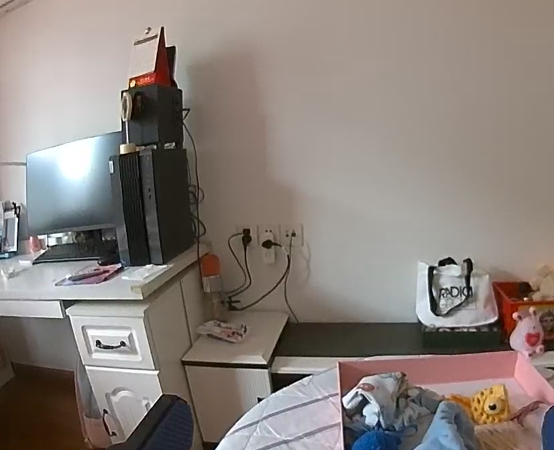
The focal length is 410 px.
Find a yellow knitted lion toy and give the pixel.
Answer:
(489, 408)

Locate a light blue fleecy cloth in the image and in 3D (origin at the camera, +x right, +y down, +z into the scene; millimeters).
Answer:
(442,441), at (152, 206, 332)

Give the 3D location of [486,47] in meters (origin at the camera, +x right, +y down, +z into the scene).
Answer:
(0.736, -0.696, 1.312)

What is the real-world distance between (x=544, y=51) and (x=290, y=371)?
151.1 cm

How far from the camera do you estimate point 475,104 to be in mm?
1353

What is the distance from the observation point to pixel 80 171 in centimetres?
155.3

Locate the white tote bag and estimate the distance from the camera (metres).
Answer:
[455,294], 1.336 metres

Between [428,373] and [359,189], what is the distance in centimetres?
99.5

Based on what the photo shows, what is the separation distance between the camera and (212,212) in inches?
63.39

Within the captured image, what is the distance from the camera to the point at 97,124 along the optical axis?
5.478 feet

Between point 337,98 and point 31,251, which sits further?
point 31,251

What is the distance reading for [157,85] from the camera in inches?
51.66

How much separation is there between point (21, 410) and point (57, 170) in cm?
121.0

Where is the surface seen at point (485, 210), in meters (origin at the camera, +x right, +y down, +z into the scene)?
(0.765, -0.068, 1.399)

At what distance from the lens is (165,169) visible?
136.1cm

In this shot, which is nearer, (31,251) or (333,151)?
(333,151)

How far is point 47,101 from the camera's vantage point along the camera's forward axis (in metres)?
1.716

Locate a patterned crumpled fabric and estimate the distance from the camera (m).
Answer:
(378,394), 0.422 m

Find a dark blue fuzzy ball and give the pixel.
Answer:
(375,448)

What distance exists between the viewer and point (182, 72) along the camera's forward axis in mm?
1559

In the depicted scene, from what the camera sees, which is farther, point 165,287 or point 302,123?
point 302,123

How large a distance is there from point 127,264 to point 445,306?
1.115 m
